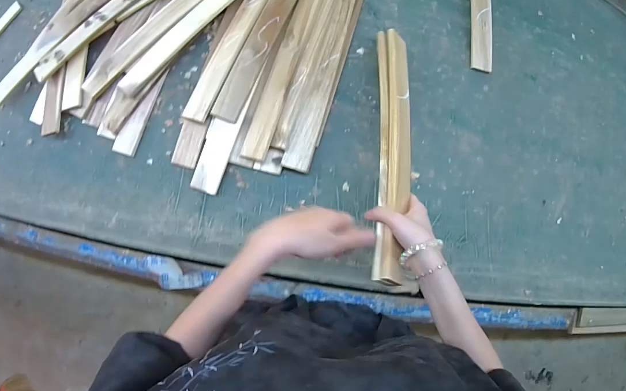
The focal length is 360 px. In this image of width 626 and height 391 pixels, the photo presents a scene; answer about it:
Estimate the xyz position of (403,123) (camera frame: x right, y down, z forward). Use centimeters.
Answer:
(13.2, -10.4, 49.6)

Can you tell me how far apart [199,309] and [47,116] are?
20.36 inches

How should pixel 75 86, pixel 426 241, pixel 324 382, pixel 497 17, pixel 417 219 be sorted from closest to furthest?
1. pixel 324 382
2. pixel 426 241
3. pixel 417 219
4. pixel 75 86
5. pixel 497 17

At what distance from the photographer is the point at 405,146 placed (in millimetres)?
485

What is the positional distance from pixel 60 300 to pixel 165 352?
1.42 meters

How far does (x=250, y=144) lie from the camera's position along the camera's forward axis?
54.4cm

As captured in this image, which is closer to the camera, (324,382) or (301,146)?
(324,382)

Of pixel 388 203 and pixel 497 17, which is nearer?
pixel 388 203

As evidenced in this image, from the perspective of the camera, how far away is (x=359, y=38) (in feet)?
1.97

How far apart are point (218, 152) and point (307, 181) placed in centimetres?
15.0

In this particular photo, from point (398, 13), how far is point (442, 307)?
0.53 m

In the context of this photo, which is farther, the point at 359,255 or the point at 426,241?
the point at 359,255

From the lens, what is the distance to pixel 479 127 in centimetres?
60.2

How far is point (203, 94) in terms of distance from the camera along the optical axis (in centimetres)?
54.4

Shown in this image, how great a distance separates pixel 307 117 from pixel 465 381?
43.4 centimetres

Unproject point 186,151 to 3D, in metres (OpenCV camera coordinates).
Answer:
(-0.207, -0.074, 0.556)

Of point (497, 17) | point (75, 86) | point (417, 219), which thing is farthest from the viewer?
point (497, 17)

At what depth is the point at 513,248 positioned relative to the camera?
575mm

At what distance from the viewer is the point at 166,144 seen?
567mm

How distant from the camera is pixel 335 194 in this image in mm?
573

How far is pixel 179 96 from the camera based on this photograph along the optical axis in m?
0.57

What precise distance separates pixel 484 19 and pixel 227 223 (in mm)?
619

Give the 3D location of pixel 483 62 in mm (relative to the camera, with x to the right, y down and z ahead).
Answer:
(335, -254, 592)
